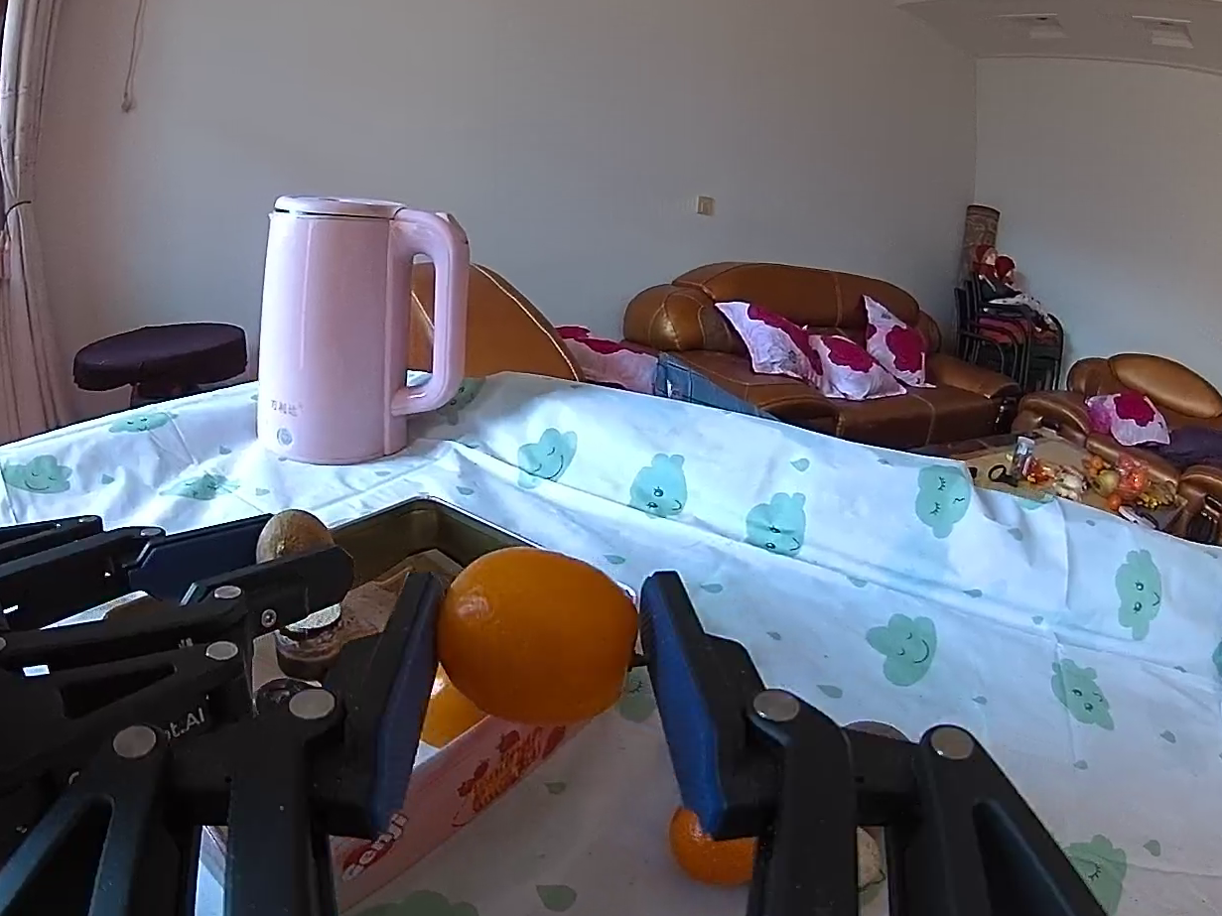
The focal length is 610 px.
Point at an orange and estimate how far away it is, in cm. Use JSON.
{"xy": [532, 630], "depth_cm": 10.3}
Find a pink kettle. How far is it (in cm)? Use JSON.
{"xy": [339, 397], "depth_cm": 47.8}
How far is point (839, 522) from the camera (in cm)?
37.6
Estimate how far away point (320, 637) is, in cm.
24.7
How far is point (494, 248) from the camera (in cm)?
237.8
